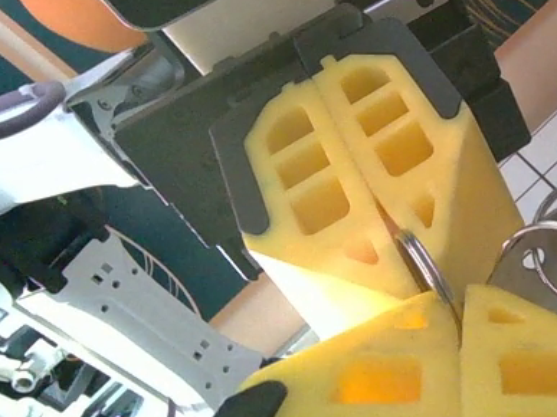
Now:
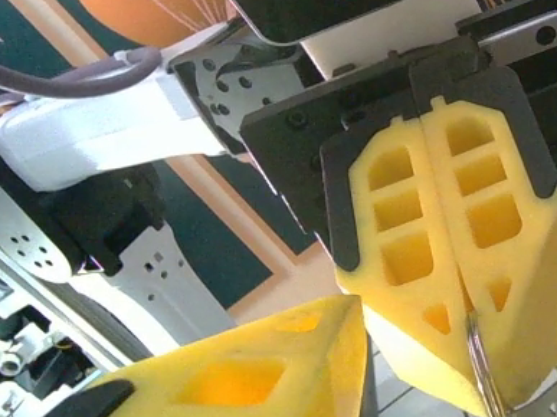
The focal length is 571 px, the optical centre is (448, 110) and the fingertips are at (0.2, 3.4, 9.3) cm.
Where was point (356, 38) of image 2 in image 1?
[232, 26]
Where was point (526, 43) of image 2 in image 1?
[408, 7]
